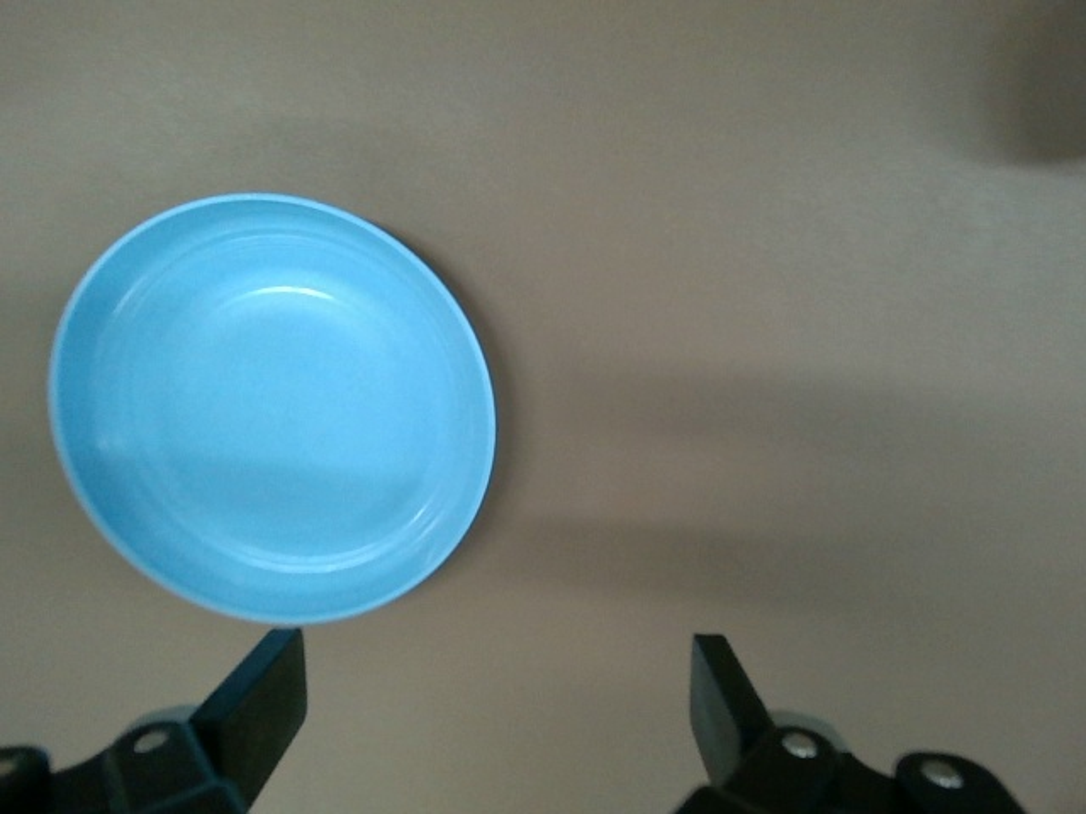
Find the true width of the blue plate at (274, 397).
20 cm.
